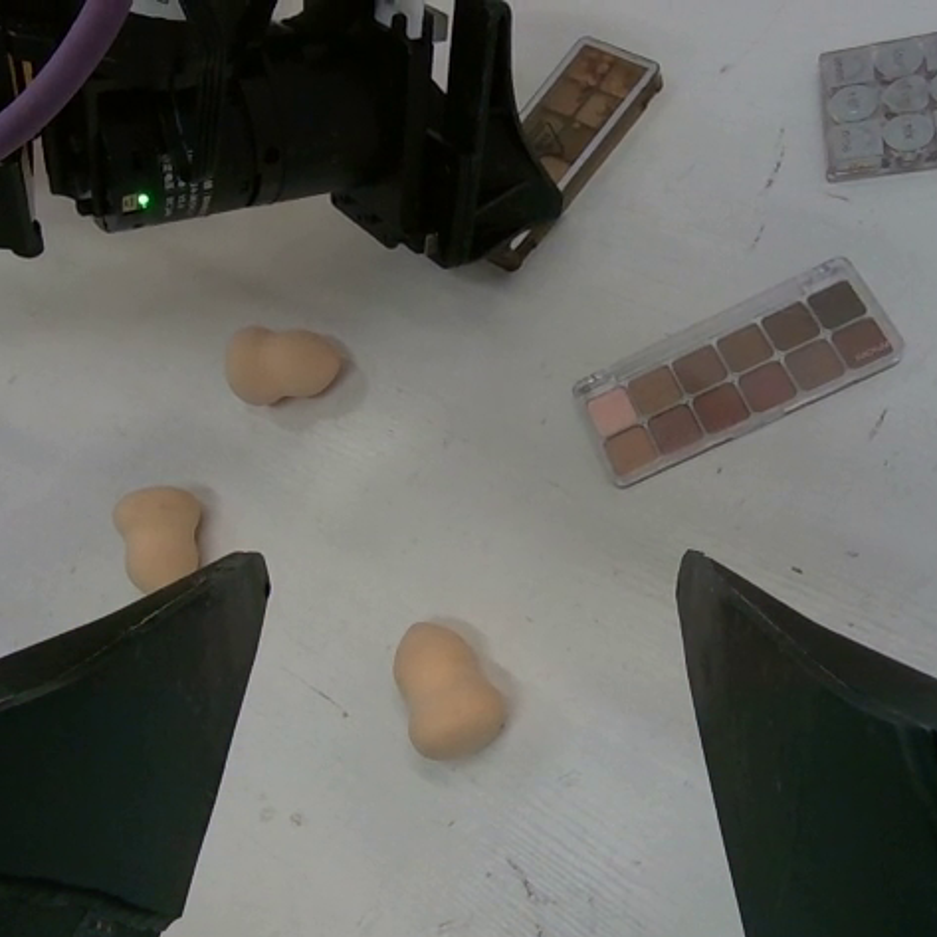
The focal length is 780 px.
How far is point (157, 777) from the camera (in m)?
0.104
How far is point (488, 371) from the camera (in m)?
0.375
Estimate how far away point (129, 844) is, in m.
0.097
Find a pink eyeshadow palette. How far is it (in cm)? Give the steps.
Position in the image: (813, 335)
Endpoints: (596, 437), (877, 305)
Apparent size = sqrt((877 - 596)**2 + (437 - 305)**2) = 310 px
Actual size ~ 13.0 cm
Depth = focal length * actual size / apparent size = 780 * 13.0 / 310 = 32.7 cm
